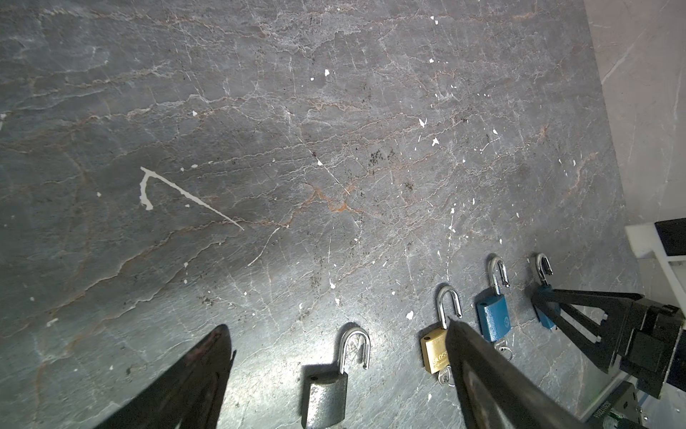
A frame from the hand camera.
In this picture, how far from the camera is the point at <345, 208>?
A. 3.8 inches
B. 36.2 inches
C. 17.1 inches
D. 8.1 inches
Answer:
D
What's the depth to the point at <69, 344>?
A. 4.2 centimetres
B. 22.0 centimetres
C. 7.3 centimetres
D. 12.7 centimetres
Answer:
D
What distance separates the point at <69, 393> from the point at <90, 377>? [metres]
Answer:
0.009 metres
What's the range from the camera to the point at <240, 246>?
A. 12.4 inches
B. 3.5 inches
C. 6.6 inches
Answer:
C
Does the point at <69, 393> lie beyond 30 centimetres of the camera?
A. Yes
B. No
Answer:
B
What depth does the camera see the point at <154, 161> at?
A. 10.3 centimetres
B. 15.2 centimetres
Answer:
B
